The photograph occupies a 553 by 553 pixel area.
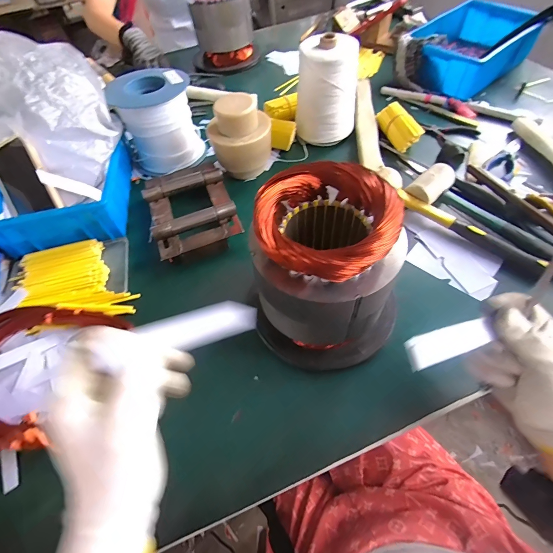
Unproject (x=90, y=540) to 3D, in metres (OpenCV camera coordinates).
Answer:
(-0.112, 0.159, 0.185)

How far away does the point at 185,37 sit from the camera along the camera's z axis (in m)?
1.139

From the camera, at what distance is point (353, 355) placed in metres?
0.381

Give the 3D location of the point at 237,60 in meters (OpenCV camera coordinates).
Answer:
(-0.111, -0.615, 0.879)

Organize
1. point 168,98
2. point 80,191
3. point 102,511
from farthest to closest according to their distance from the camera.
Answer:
1. point 168,98
2. point 80,191
3. point 102,511

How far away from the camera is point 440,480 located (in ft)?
1.377

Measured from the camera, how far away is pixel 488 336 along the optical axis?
0.889 ft

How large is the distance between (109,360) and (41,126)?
0.442 meters

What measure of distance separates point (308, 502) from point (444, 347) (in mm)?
364

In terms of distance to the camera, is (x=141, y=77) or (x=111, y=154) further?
(x=141, y=77)

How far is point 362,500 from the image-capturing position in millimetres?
432

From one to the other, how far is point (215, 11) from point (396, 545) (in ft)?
3.688

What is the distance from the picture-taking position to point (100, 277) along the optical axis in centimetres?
47.4

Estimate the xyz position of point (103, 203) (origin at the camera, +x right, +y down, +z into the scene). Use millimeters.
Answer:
(-265, -112, 472)

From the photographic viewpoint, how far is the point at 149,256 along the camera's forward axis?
19.94 inches

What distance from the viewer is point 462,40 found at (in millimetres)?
867

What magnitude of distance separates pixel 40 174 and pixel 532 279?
2.206 feet

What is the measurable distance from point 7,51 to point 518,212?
78.1 centimetres

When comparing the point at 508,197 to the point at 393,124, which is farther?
the point at 393,124

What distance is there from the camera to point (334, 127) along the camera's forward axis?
610mm

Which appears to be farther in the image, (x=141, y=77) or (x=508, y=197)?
(x=141, y=77)

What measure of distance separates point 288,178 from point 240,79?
82.9 centimetres

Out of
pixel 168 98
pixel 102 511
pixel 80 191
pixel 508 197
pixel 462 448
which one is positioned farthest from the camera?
pixel 462 448
